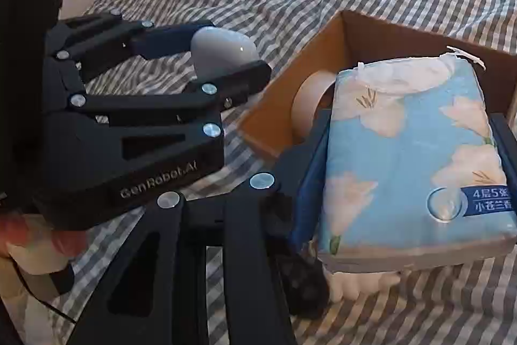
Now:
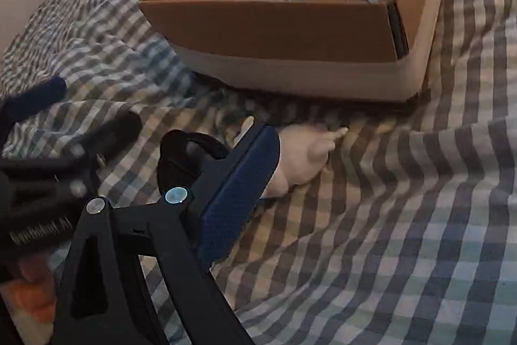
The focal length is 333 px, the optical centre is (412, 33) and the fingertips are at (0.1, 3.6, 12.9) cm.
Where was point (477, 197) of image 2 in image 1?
[485, 336]
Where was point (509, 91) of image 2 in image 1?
out of view
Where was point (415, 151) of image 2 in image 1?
[454, 297]
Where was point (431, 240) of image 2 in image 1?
out of view
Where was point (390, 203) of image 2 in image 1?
[429, 323]
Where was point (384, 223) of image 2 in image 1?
[424, 337]
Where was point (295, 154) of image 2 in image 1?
[370, 280]
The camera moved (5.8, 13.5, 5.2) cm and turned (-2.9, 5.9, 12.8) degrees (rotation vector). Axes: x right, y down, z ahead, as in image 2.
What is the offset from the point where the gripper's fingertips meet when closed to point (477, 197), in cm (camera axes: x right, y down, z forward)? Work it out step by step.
Match in image 1: (485, 336)
Lens distortion: too large to triangulate
Depth by eye ≈ 14.1 cm
Right of the camera ≈ 3.1 cm
Down from the camera ≈ 7.8 cm
From the fingertips = (right, down, depth) - fingertips = (3.1, 7.8, 14.1) - (0.1, 3.6, 12.9) = (3.0, 4.2, 1.2) cm
Between the fingers? no
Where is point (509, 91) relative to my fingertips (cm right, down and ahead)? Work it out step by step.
Match in image 1: out of view, so can't triangulate
Depth by eye ≈ 20.4 cm
Right of the camera ≈ 6.2 cm
Down from the camera ≈ 3.7 cm
From the fingertips = (right, down, depth) - fingertips = (6.2, 3.7, 20.4) - (0.1, 3.6, 12.9) = (6.1, 0.1, 7.5) cm
Between the fingers? no
